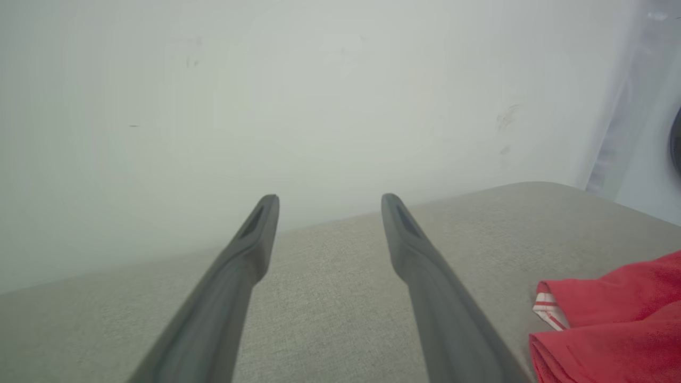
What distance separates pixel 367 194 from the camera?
0.607 meters

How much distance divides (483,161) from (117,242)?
847 millimetres

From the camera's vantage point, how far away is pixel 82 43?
0.353 meters

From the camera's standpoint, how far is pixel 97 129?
39.4cm

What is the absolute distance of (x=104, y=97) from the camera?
383mm

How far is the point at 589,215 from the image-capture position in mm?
415

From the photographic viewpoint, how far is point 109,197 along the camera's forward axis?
0.430 metres

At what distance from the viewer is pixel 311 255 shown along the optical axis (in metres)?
0.338

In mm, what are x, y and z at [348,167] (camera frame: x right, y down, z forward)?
(23, -34, 566)

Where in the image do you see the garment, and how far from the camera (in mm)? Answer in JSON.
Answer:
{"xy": [612, 314], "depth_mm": 217}

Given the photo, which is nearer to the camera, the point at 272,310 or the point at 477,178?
the point at 272,310

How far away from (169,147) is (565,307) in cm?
56.6

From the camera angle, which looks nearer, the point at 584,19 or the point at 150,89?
the point at 150,89

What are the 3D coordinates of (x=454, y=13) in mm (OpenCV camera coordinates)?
(242, -351, 527)

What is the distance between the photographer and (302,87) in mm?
477

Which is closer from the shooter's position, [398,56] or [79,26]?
[79,26]

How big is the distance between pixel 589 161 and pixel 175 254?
119.7 cm
